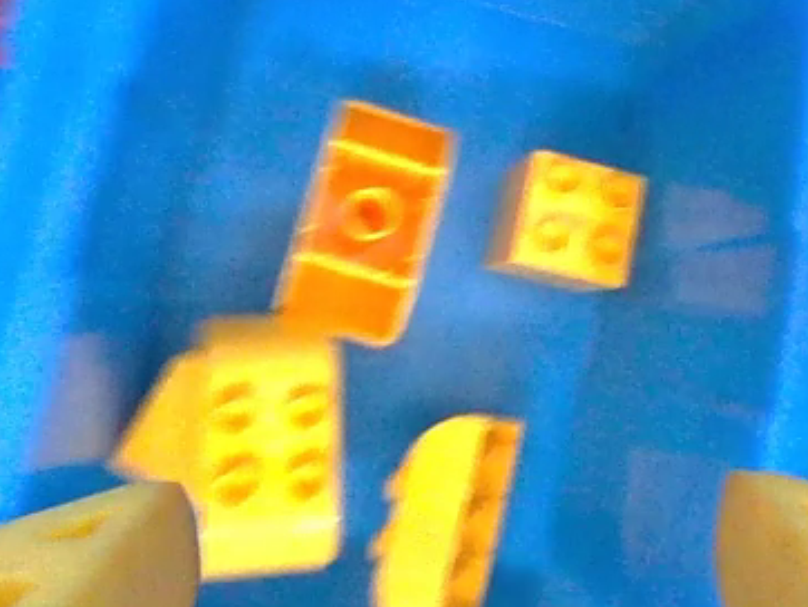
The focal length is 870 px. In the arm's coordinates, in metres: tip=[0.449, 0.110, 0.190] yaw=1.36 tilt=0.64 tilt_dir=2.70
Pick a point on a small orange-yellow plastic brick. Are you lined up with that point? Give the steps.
Small orange-yellow plastic brick: at (565, 233)
Spot straight below the gripper: (358, 415)
Gap right in the image ~ 0.053 m
Gap up in the image ~ 0.049 m
Image right, in the arm's axes = (cos(yaw), sin(yaw)) = (cos(1.36), sin(1.36)) = (0.209, 0.978)
Image up, in the arm's axes = (-sin(yaw), cos(yaw)) = (-0.978, 0.209)
Move = gap right * image right + gap up * image up = 0.053 * (0.209, 0.978) + 0.049 * (-0.978, 0.209) = (-0.037, 0.062) m
New position = tip + move = (0.449, 0.110) + (-0.037, 0.062) = (0.412, 0.172) m
Length of the move = sqrt((-0.037)**2 + 0.062**2) = 0.072 m
Lined up (within 0.02 m)? 0.072 >= 0.02, so no
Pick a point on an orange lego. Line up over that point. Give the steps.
Orange lego: at (367, 224)
Spot straight below the gripper: (358, 415)
Gap right in the image ~ -0.001 m
Gap up in the image ~ 0.051 m
Image right, in the arm's axes = (cos(yaw), sin(yaw)) = (cos(1.36), sin(1.36)) = (0.209, 0.978)
Image up, in the arm's axes = (-sin(yaw), cos(yaw)) = (-0.978, 0.209)
Move = gap right * image right + gap up * image up = -0.001 * (0.209, 0.978) + 0.051 * (-0.978, 0.209) = (-0.050, 0.010) m
New position = tip + move = (0.449, 0.110) + (-0.050, 0.010) = (0.399, 0.120) m
Length of the move = sqrt((-0.050)**2 + 0.010**2) = 0.051 m
Lined up before the move (within 0.02 m)? 0.051 >= 0.02, so no
